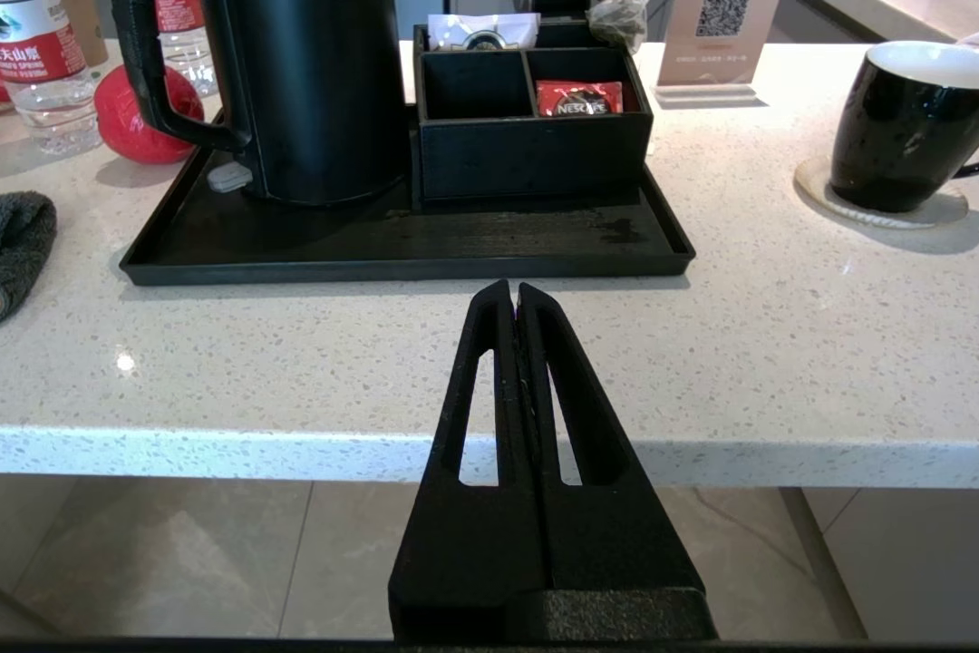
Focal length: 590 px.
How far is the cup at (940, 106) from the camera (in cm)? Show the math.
Actual size ≈ 10.2 cm
Opposite edges: (931, 195), (948, 44)
Size in the image = √((948 - 931)² + (195 - 44)²) = 152 px
Depth = focal length × actual size / size in the image = 590 × 10.2 / 152 = 39.6 cm
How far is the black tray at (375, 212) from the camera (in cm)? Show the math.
Actual size ≈ 35.4 cm
Opposite edges: (149, 217), (668, 207)
Size in the image = √((668 - 149)² + (217 - 207)²) = 519 px
Depth = focal length × actual size / size in the image = 590 × 35.4 / 519 = 40.2 cm
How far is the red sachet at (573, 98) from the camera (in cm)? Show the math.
Actual size ≈ 6.4 cm
Opposite edges: (537, 98), (622, 98)
Size in the image = 622 - 537 = 85 px
Depth = focal length × actual size / size in the image = 590 × 6.4 / 85 = 44.4 cm
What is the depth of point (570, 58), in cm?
45.5
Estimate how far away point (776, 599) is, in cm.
106.5
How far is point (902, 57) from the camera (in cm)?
40.1
